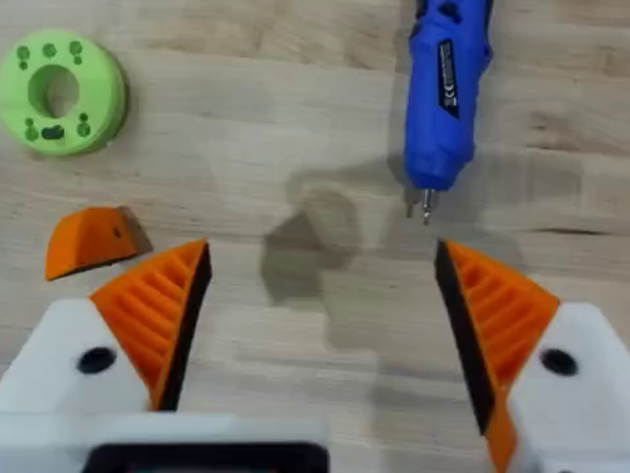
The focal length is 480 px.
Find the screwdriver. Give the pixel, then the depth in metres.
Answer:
(445, 97), 0.312 metres

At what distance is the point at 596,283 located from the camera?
0.360 meters

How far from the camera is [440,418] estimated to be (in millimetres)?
373

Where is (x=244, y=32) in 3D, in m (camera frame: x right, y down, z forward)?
(-0.052, -0.152, 0.357)

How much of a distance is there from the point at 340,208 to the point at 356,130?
0.059 meters

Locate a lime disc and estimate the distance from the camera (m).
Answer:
(62, 91), 0.362 m

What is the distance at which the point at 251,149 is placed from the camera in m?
0.363

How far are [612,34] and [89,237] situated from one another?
1.289 feet

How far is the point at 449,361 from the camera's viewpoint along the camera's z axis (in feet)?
1.211

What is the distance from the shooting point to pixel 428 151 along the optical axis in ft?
1.041

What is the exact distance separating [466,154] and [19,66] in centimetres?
32.2

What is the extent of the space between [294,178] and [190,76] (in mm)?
109

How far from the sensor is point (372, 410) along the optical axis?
375 mm

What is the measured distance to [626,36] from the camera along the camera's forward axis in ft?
1.133

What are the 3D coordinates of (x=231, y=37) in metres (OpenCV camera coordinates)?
(-0.062, -0.149, 0.357)

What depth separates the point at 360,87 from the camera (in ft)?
1.168
